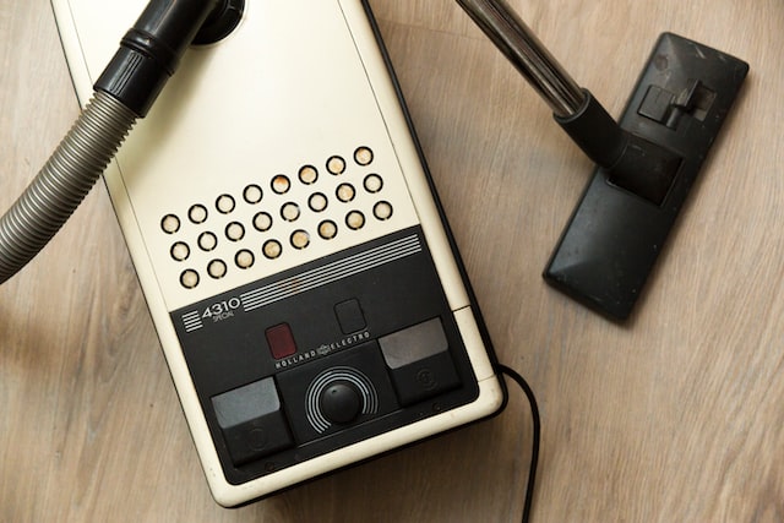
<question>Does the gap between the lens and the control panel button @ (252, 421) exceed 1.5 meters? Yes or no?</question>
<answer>No.</answer>
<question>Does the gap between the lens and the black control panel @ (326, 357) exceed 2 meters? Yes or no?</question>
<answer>No.</answer>
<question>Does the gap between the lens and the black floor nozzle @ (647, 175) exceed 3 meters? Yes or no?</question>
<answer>No.</answer>
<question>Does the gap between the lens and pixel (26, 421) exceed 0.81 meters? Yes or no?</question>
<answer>Yes.</answer>
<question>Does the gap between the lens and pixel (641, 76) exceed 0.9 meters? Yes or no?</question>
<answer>Yes.</answer>
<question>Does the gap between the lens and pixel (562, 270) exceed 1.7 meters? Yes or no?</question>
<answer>No.</answer>
